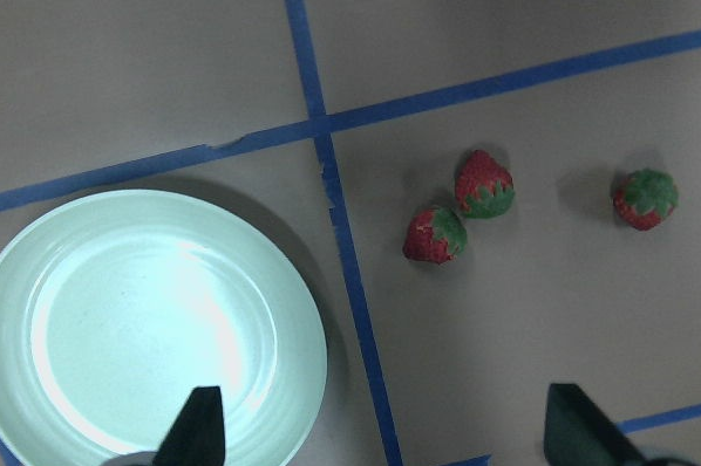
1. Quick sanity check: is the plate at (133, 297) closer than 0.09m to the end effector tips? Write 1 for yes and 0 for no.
0
